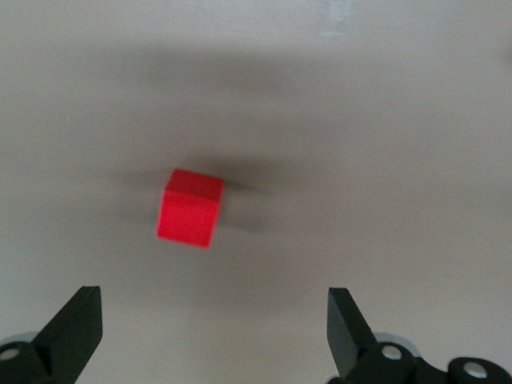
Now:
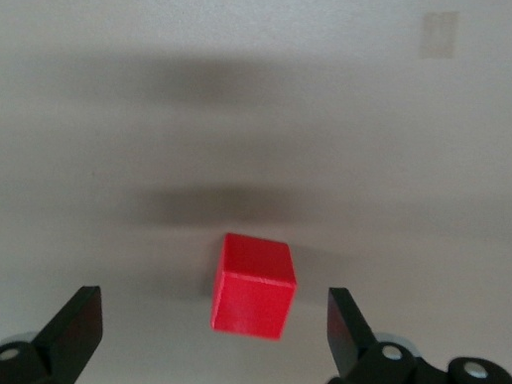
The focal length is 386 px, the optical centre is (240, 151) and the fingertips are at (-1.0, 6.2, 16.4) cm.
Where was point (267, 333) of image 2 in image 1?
[198, 242]
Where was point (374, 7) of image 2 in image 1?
out of view
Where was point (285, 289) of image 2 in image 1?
[211, 206]
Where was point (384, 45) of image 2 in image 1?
[291, 22]
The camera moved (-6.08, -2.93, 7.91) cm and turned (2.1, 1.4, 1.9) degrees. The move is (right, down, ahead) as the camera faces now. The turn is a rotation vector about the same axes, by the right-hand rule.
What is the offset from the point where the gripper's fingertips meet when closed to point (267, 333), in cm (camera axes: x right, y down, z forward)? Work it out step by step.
In image 1: (198, 242)
Lens distortion: small
With the camera's turn undone = (198, 242) rotated by (-2.1, -1.4, -1.9) degrees = (191, 259)
Parallax in x = 191 - 267 = -76 px
Pixels from centre = 191 - 240 = -49 px
Depth = (focal length * move right - pixels from centre * move ahead) / parallax = (386 * (-6.08) - (-49) * 7.91) / (-76) = (-2346.88 - (-387.59)) / (-76) = -1959.29 / (-76) = 25.8 cm
Right of the camera = (x - centre x) * depth / focal length = (267 - 240) * 25.8 / 386 = 1.8 cm
Down from the camera = (y - centre y) * depth / focal length = (333 - 151) * 25.8 / 386 = 12.2 cm
From the fingertips = (right, down, depth) - fingertips = (1.8, 12.2, 25.8) - (-1.0, 6.2, 16.4) = (2.8, 6.0, 9.4) cm
Between the fingers? no
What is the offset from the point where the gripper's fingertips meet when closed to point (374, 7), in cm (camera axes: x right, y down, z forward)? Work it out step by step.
In image 1: out of view, so can't triangulate
Estimated depth ≈ 24.0 cm
Right of the camera = (x - centre x) * depth / focal length = (374 - 240) * 24.0 / 386 = 8.3 cm
Down from the camera = (y - centre y) * depth / focal length = (7 - 151) * 24.0 / 386 = -9.0 cm
From the fingertips = (right, down, depth) - fingertips = (8.3, -9.0, 24.0) - (-1.0, 6.2, 16.4) = (9.3, -15.2, 7.6) cm
Between the fingers? no
